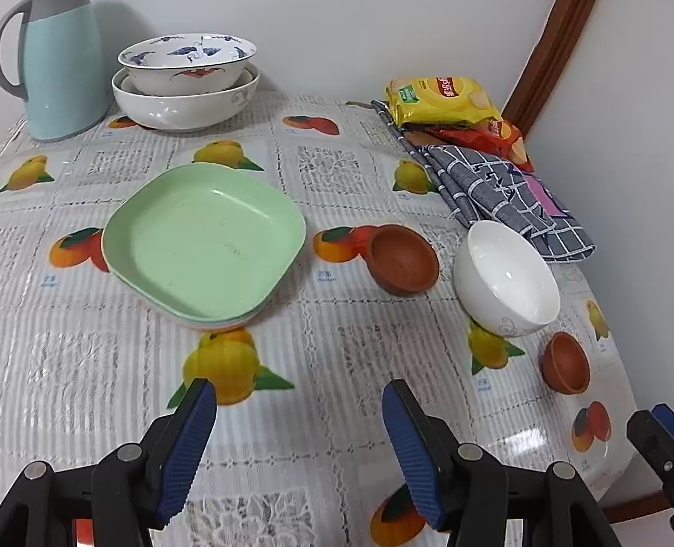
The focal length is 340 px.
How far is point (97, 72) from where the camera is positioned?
30.9 centimetres

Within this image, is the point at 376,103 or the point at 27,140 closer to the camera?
the point at 27,140

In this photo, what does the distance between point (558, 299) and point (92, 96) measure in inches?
23.66

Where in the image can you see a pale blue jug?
[56, 53]

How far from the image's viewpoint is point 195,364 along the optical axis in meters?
0.214

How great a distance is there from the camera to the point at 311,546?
16.1 centimetres

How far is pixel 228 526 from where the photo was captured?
0.509 ft

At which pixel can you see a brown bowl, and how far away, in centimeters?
(402,259), 32.1 centimeters

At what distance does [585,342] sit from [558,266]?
129 millimetres

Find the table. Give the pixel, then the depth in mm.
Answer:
(56, 357), 179 mm

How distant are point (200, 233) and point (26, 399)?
0.638 ft

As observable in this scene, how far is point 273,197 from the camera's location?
0.924 ft

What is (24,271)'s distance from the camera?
0.670 feet

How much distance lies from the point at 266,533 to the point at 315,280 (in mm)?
201

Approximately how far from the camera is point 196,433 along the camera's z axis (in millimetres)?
85

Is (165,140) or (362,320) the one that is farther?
(165,140)

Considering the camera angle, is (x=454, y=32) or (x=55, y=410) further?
(x=454, y=32)

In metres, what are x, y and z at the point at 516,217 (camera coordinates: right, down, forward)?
(0.207, -0.067, 0.350)

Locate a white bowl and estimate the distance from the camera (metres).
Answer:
(507, 277), 0.339 metres

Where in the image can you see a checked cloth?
[499, 191]

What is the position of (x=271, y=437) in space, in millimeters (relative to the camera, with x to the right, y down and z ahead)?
(-41, 106, 199)

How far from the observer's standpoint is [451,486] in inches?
2.59
